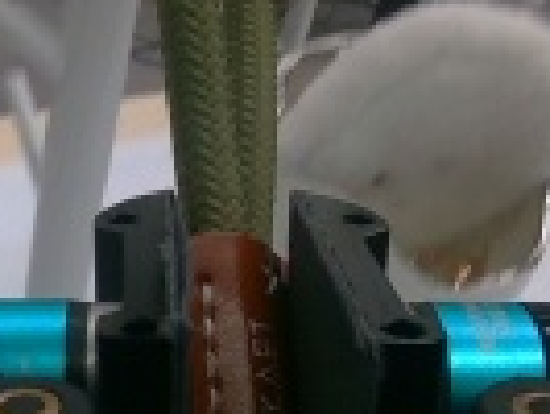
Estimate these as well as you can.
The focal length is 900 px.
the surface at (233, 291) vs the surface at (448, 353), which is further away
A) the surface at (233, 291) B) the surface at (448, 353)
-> A
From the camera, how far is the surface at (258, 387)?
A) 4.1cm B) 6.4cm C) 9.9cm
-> C
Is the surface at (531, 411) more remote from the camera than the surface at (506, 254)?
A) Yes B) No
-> B
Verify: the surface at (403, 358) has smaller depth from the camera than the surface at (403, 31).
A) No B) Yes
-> B
